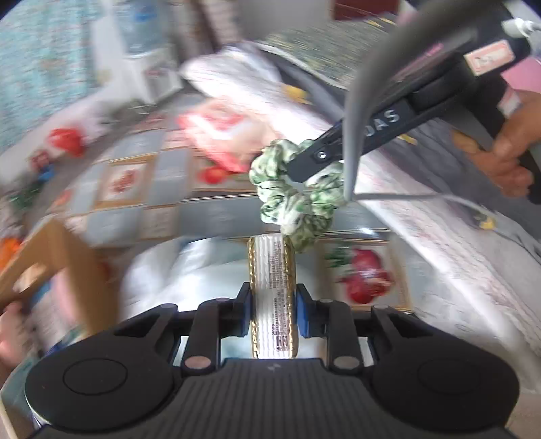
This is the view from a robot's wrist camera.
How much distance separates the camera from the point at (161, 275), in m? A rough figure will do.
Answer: 0.25 m
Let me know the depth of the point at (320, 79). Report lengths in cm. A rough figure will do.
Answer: 49 cm
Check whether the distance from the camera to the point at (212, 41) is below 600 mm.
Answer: No
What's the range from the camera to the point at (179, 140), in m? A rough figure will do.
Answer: 0.48 m
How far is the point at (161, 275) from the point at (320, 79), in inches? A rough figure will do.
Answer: 20 in
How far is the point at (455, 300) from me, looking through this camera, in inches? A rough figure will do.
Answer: 14 in
